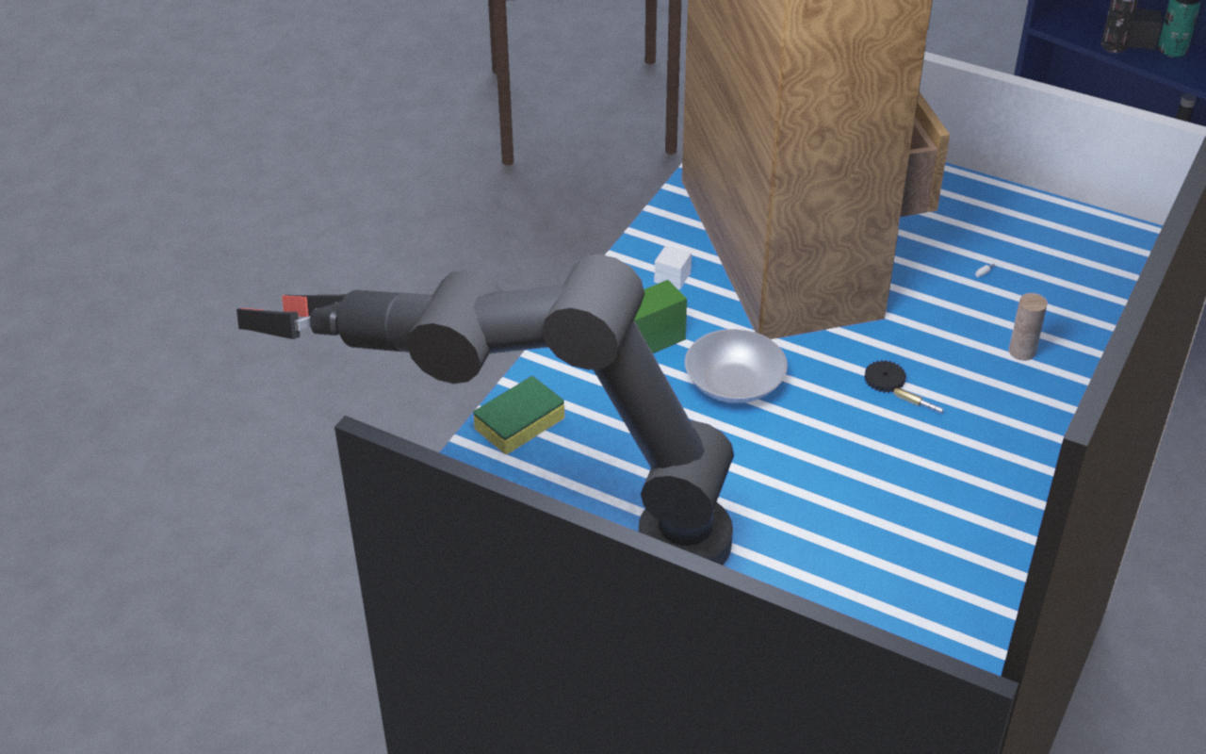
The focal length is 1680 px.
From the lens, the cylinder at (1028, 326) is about 2.10 m away.
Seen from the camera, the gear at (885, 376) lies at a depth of 2.11 m.
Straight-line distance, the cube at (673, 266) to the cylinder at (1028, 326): 0.46 m.
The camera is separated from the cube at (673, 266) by 2.22 m.
